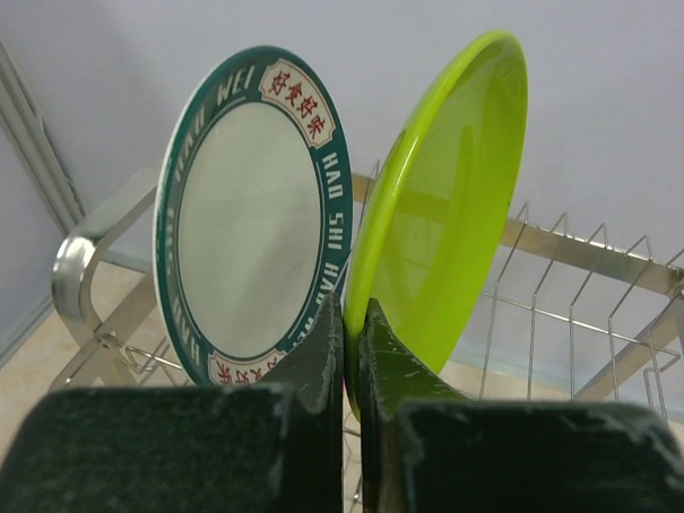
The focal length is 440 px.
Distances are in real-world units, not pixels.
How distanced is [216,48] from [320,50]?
0.382 ft

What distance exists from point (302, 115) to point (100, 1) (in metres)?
0.35

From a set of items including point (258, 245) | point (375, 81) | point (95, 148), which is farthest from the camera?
point (95, 148)

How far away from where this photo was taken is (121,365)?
27.1cm

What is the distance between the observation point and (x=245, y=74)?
21.6cm

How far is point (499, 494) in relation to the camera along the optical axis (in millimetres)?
29

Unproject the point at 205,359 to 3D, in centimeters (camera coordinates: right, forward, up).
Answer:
(-6.5, 21.3, -4.9)

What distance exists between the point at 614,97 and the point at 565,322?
1.058ft

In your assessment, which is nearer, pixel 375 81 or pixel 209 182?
pixel 209 182

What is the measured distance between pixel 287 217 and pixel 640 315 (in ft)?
1.64

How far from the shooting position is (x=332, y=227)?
0.34 m

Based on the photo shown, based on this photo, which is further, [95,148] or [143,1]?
[95,148]

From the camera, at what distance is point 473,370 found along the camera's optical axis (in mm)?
669

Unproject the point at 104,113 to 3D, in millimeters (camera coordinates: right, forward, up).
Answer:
(-308, 574, 186)

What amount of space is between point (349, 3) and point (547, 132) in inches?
8.81

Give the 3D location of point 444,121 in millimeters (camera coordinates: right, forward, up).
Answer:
(41, 175, 54)

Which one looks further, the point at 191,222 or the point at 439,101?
the point at 191,222

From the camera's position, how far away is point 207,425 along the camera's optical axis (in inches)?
1.29

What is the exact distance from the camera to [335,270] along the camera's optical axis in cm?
33.9

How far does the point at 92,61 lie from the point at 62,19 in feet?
0.15

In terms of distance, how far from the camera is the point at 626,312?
1.813 feet

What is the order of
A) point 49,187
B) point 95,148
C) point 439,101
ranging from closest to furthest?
1. point 439,101
2. point 95,148
3. point 49,187

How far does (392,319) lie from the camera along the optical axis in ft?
0.66
